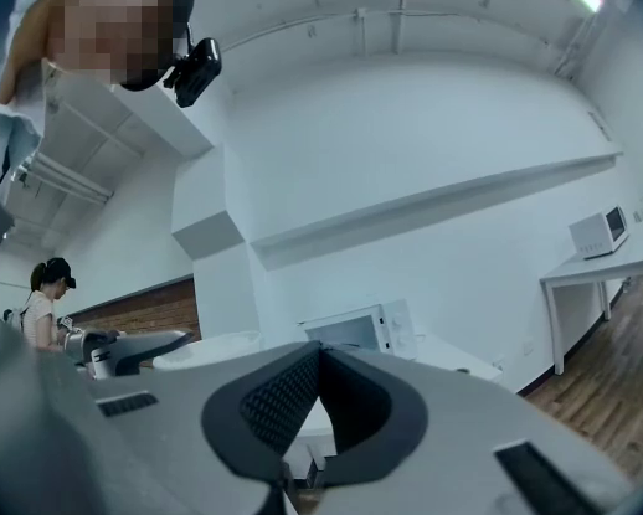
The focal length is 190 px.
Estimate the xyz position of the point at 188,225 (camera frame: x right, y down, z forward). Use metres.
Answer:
(-0.721, -0.170, 0.874)

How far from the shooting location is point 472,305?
35.19 inches

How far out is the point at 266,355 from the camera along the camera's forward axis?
85 millimetres

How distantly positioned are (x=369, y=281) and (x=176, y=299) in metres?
1.395

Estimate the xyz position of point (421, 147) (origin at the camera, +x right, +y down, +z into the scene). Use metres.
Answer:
(0.601, -0.657, 0.939)

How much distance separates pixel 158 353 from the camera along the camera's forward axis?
0.113 meters

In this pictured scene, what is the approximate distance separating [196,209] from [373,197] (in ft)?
3.111

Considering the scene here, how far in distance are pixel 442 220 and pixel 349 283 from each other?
2.241ft

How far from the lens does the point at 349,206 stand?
0.938 metres

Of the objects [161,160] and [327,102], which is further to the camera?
[161,160]

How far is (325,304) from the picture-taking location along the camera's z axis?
1.024 meters

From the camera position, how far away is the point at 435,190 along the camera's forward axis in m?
0.910

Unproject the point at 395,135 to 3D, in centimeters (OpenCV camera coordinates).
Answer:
(45.7, -74.5, 98.0)

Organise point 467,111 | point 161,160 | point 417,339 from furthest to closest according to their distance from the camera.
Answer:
point 161,160 → point 467,111 → point 417,339

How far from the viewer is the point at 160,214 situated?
1.202 metres

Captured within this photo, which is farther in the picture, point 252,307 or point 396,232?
point 396,232

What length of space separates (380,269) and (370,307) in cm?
35.6

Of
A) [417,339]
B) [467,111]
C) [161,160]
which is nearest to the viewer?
[417,339]

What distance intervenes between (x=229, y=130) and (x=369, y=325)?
163.8 centimetres

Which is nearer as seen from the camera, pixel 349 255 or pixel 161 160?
pixel 349 255

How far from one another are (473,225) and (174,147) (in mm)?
1916

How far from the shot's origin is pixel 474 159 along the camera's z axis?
871 millimetres

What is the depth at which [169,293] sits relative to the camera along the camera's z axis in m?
1.224
